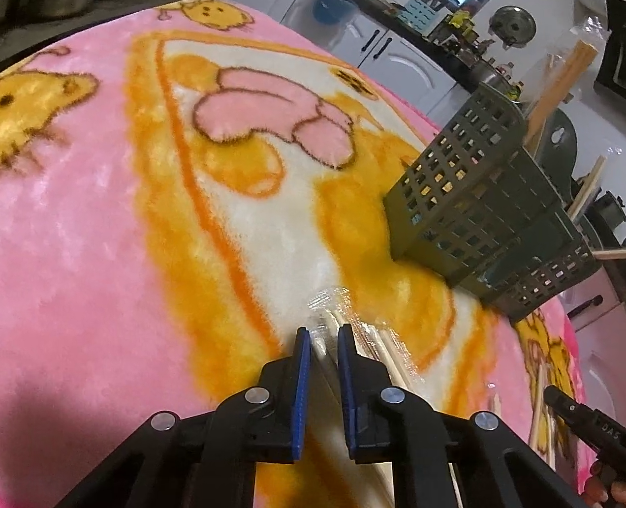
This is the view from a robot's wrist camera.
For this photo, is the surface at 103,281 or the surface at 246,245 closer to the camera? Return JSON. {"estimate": "surface at 103,281"}
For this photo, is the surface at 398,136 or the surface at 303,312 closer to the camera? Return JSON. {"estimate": "surface at 303,312"}
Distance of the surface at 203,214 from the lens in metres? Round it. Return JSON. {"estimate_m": 0.13}
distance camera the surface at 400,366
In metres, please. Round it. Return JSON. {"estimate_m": 0.13}
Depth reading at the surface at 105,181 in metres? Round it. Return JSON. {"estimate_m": 0.11}
